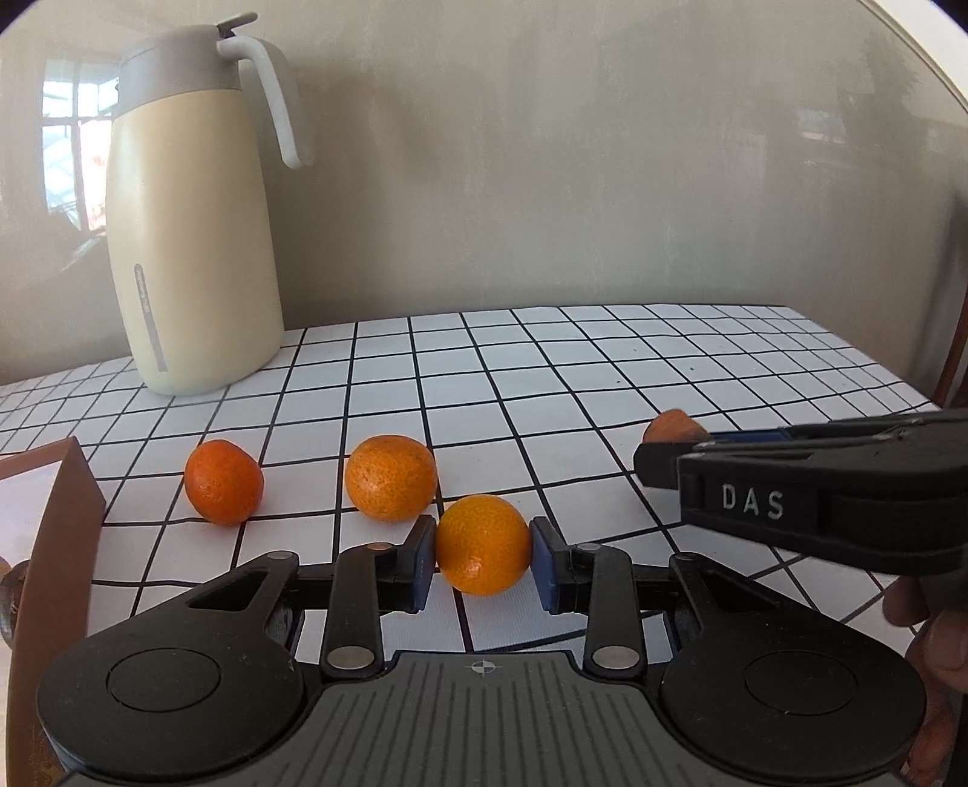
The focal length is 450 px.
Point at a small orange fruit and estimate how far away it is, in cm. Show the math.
Position in the image: (482, 534)
Endpoints: (483, 494), (483, 594)
Apparent size = 594 - 494 = 100 px
True size: about 3.3 cm
Depth = focal length * true size / apparent size = 450 * 3.3 / 100 = 14.8 cm
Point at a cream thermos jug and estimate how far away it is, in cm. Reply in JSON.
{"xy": [189, 241], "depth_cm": 23.7}
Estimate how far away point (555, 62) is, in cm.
32.9
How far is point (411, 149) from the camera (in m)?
0.356
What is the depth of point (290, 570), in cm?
8.6
